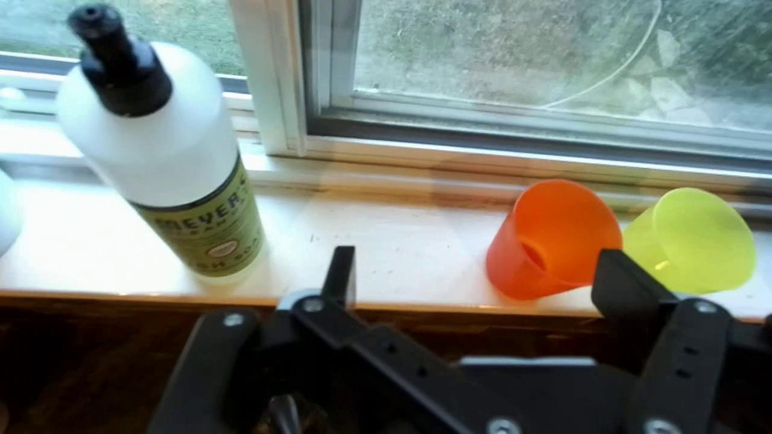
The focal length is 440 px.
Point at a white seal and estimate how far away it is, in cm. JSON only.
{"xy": [392, 259], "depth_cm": 36.1}
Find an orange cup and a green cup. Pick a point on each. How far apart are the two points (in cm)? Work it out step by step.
Orange cup: at (551, 239), depth ≈ 36.1 cm
Green cup: at (693, 241), depth ≈ 33.7 cm
Offset in the image plane ≈ 10.0 cm
Depth offset = 36.1 - 33.7 = 2.4 cm
Distance = √(offset in the image plane² + depth offset²) = √(10.0² + 2.4²) = 10.3 cm
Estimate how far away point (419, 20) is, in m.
0.32
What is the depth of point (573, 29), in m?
0.33
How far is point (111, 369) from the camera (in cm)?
56.0
